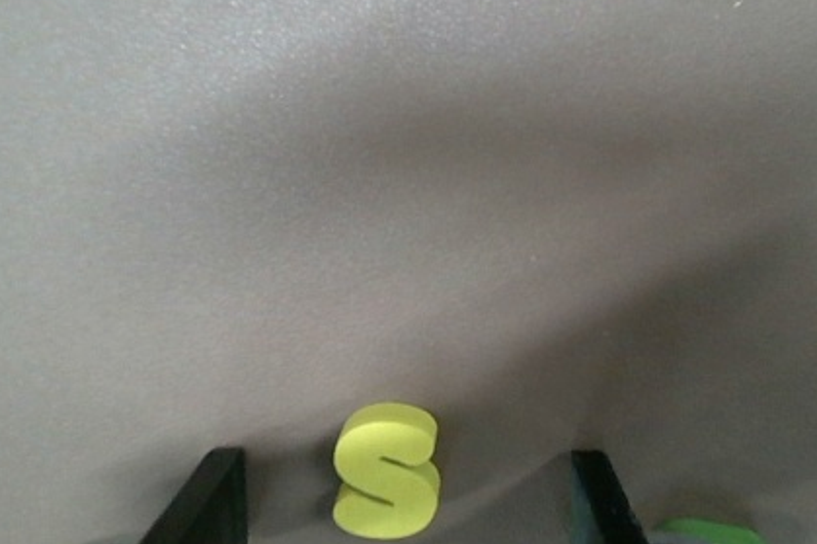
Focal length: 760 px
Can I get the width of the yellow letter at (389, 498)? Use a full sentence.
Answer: The yellow letter at (389, 498) is approximately 1.9 cm in width.
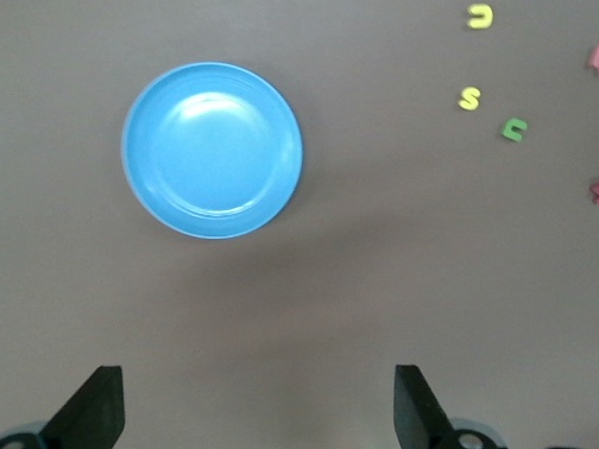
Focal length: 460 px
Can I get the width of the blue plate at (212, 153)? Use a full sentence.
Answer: The blue plate at (212, 153) is approximately 19.7 cm in width.
